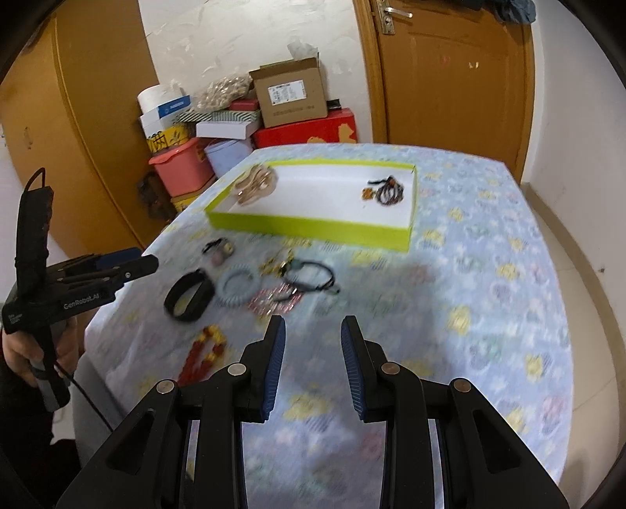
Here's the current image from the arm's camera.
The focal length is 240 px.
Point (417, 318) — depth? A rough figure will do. I'd say 19 centimeters.
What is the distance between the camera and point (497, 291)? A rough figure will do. 18 centimeters or so.
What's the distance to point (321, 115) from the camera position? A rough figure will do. The camera is 78 centimeters from point (321, 115).
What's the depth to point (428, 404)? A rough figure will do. Somewhere near 6 centimeters.
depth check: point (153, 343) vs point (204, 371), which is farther Point (153, 343) is the farther one.
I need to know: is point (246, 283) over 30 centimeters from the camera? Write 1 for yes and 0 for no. 0
